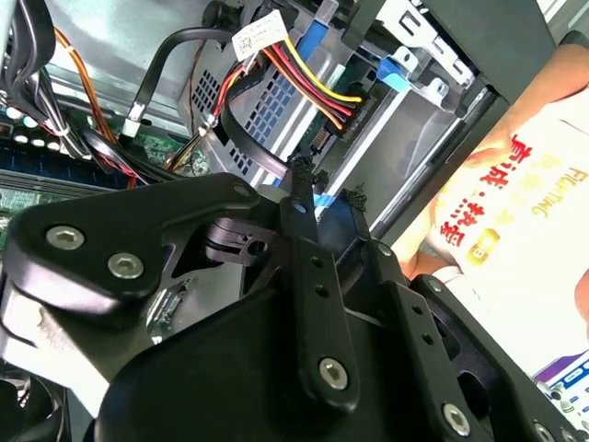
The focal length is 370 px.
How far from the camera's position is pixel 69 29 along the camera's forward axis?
22.7cm

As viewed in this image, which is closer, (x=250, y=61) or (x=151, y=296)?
(x=151, y=296)

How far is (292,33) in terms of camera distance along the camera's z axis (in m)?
0.20

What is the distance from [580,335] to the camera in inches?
24.86

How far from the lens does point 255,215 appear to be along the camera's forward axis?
10.9 centimetres

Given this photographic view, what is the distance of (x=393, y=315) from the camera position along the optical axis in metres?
0.09

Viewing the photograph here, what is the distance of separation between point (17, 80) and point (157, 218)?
0.12 meters

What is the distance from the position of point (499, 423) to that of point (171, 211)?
0.09 m

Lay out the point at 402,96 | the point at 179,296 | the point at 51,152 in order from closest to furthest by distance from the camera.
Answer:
the point at 402,96
the point at 51,152
the point at 179,296

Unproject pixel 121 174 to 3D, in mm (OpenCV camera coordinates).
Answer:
(-129, -34, 274)

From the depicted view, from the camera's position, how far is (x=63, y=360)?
0.07 metres

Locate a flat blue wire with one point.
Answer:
(323, 198)

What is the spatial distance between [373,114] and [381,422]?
0.15 m

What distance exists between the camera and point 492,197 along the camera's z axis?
66.0 centimetres

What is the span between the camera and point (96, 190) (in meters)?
0.26

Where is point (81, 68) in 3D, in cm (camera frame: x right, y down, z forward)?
(-12.9, -9.2, 22.1)

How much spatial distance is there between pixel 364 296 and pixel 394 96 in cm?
11.8

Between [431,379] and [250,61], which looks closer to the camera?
[431,379]
